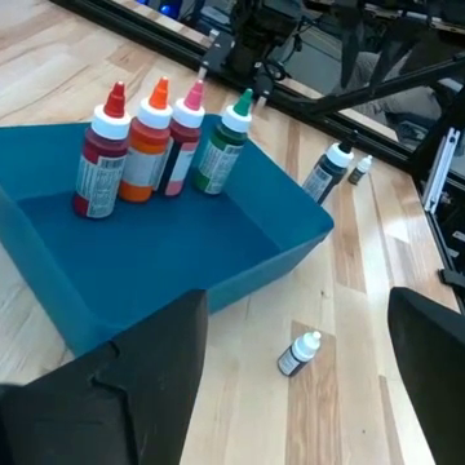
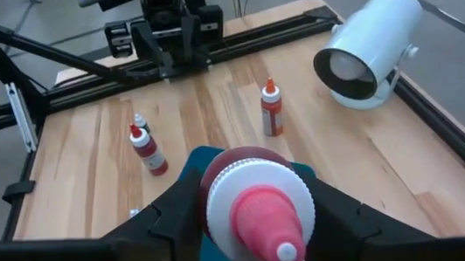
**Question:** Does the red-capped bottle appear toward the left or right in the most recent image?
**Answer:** left

